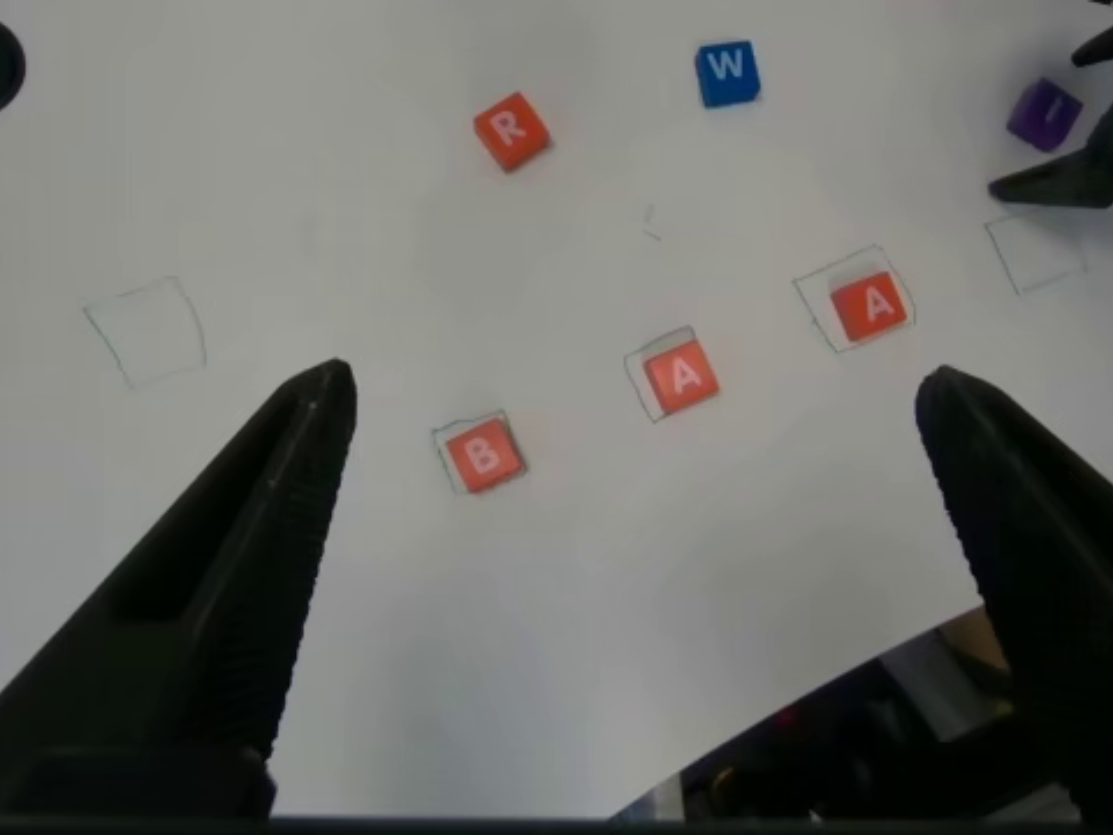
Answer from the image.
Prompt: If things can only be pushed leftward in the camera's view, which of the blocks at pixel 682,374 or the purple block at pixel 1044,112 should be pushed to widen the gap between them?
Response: the blocks

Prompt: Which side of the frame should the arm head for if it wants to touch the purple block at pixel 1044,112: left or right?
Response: right

